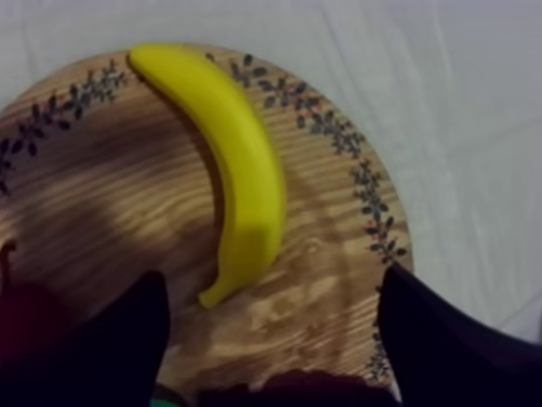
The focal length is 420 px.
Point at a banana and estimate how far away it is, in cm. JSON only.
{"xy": [184, 75], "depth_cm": 22.0}
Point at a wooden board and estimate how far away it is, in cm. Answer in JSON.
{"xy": [89, 181], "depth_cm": 23.3}
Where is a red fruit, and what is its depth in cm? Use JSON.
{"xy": [23, 318], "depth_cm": 19.8}
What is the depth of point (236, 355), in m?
0.27
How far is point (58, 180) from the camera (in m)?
0.23
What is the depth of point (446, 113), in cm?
32.5
